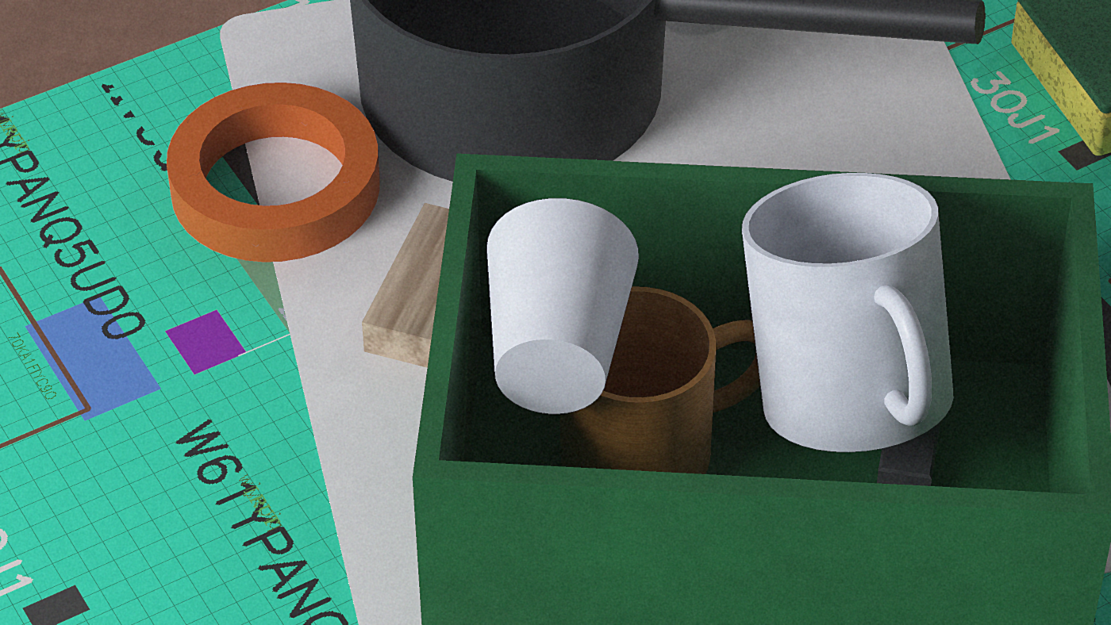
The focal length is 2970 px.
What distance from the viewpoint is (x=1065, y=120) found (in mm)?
1598

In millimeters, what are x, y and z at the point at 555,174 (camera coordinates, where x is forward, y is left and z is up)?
(1401, 0, 65)

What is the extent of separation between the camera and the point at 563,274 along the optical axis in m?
1.322

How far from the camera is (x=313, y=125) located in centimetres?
157.9

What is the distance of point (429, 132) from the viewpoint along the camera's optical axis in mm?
1548

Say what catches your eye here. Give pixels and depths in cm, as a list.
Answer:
- mug [849, 319]: 132.6 cm

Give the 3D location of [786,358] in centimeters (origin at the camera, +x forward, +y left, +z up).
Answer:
(135.1, -10.5, -2.1)

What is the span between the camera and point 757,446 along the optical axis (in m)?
1.439

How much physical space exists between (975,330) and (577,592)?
0.868ft

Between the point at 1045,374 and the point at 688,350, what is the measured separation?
18.4 cm

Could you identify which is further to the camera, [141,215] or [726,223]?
[141,215]

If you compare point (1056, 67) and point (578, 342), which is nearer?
point (578, 342)

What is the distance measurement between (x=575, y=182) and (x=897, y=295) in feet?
0.589

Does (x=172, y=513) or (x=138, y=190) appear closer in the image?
(x=172, y=513)

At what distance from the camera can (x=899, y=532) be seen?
127.8 cm

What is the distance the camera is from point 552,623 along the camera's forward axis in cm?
134.4

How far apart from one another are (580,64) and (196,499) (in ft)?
0.972

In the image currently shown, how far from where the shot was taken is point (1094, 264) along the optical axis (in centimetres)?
135.9
